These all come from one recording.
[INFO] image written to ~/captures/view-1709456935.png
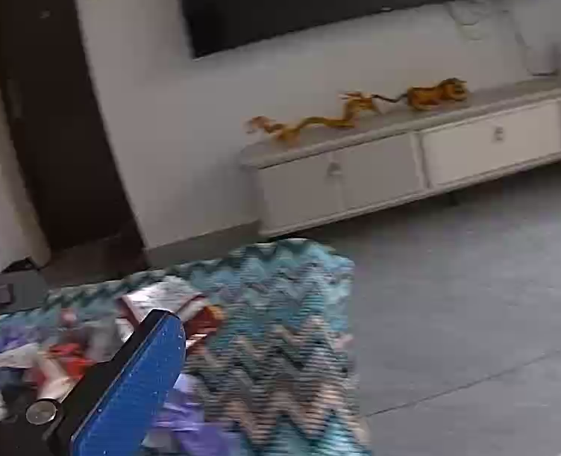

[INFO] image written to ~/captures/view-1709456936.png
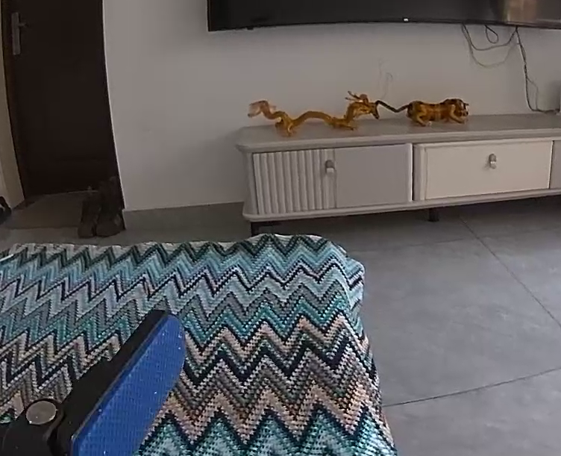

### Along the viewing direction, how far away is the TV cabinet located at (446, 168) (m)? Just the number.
1.62

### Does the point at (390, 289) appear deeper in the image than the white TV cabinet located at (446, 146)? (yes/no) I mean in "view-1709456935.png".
No

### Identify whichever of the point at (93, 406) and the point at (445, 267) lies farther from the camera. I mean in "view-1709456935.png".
point at (445, 267)

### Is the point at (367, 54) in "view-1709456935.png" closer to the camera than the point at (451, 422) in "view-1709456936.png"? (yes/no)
No

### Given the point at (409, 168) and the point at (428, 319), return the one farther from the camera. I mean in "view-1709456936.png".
point at (409, 168)

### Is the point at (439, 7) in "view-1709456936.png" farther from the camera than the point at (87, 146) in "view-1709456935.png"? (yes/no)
No

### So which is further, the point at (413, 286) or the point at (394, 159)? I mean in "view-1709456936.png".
point at (394, 159)

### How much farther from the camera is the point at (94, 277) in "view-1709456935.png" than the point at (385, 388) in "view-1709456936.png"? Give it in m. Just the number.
1.19

